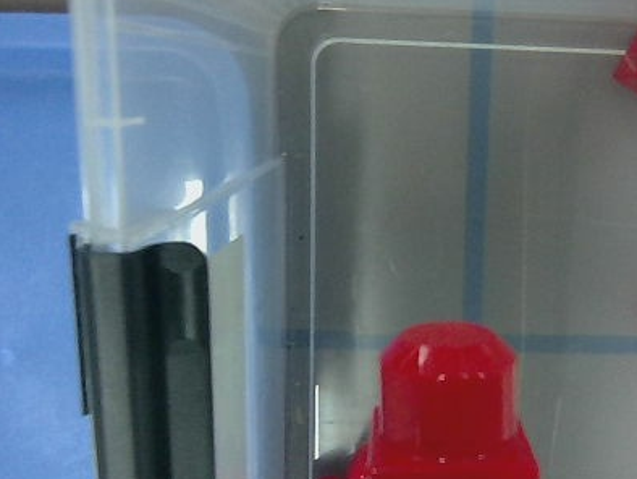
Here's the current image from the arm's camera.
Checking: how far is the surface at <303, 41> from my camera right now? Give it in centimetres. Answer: 35.2 cm
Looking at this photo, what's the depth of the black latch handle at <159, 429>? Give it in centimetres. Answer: 21.4 cm
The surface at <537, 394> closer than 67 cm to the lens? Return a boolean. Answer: true
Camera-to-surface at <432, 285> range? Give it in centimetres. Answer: 36.9 cm
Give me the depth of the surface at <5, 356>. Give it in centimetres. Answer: 39.5 cm
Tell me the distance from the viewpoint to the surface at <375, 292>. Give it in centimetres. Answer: 37.2 cm
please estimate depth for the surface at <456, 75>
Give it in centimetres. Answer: 34.8 cm
